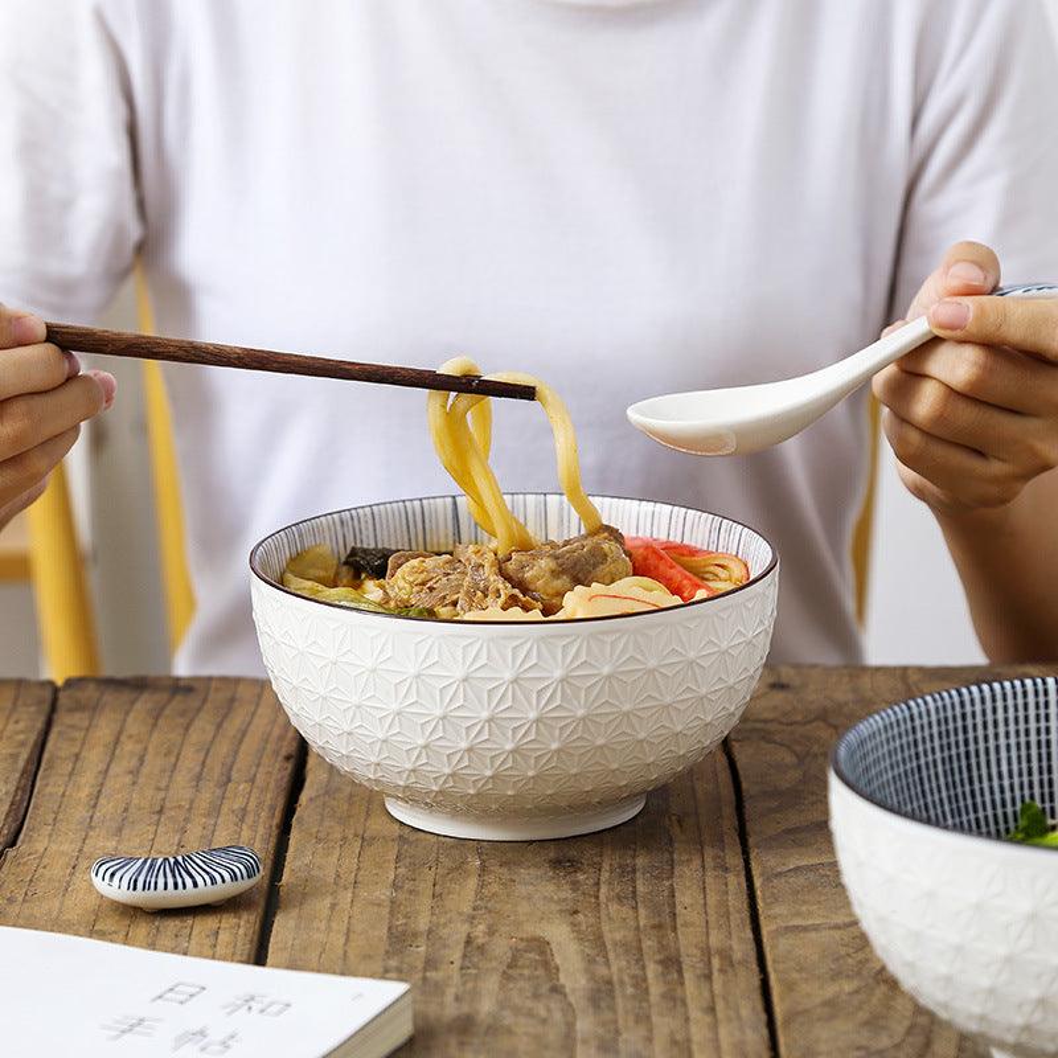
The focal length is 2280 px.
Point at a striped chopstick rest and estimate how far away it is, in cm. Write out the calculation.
Position in the image: (177, 877)
Endpoints: (91, 882), (259, 870)
Size in the image = √((259 − 91)² + (882 − 870)²) = 168 px
Actual size ≈ 5.5 cm
Depth = focal length × actual size / size in the image = 2280 × 5.5 / 168 = 74.6 cm
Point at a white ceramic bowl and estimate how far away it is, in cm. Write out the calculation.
Position in the image: (512, 680)
Endpoints: (270, 672), (758, 676)
Size in the image = √((758 − 270)² + (676 − 672)²) = 488 px
Actual size ≈ 16.3 cm
Depth = focal length × actual size / size in the image = 2280 × 16.3 / 488 = 76.2 cm
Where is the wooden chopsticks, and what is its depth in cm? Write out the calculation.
Position in the image: (267, 363)
Endpoints: (49, 335), (533, 394)
Size in the image = √((533 − 49)² + (394 − 335)²) = 488 px
Actual size ≈ 17.5 cm
Depth = focal length × actual size / size in the image = 2280 × 17.5 / 488 = 81.8 cm
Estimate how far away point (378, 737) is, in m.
0.763
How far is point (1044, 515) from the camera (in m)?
1.067
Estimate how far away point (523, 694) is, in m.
0.745
